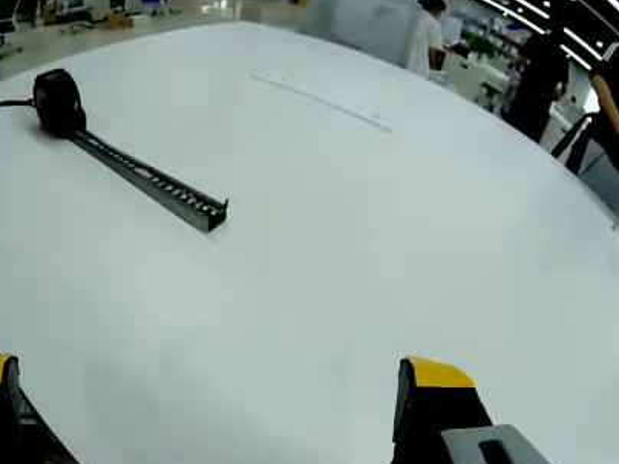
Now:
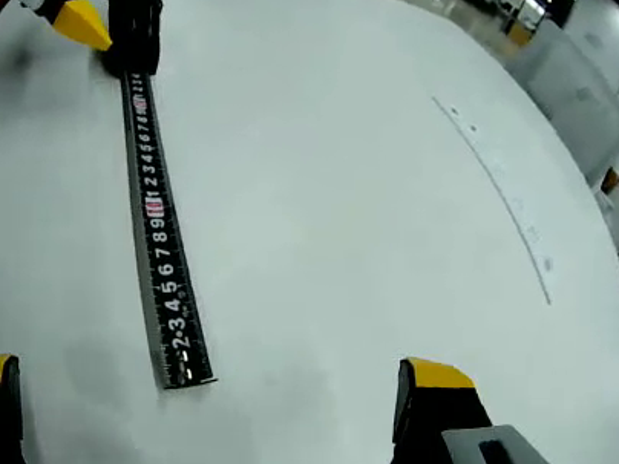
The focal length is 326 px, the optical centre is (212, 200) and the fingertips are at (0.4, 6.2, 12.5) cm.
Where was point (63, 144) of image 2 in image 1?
[41, 192]
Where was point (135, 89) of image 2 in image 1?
[86, 142]
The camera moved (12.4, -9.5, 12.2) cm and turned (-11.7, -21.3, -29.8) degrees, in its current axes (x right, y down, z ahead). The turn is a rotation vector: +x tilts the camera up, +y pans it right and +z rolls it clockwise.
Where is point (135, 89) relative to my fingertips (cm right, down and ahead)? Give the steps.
Match in image 1: (86, 142)
Lens distortion: small
With the camera's turn undone = (86, 142) rotated by (11.7, 21.3, 29.8) degrees = (267, 51)
Shift in x = 267 - 135 = 132 px
Pixels from centre = 267 - 212 = 55 px
Depth = (focal length × move right - pixels from centre × move ahead) / shift = (326 × 12.4 - 55 × 12.2) / 132 = (4042.4 - 671) / 132 = 3371.4 / 132 = 25.5 cm
Right of the camera ≈ -6.4 cm
Down from the camera ≈ -9.3 cm
From the fingertips = (right, down, depth) - fingertips = (-6.4, -9.3, 25.5) - (0.4, 6.2, 12.5) = (-6.8, -15.5, 13.0) cm
Between the fingers? no
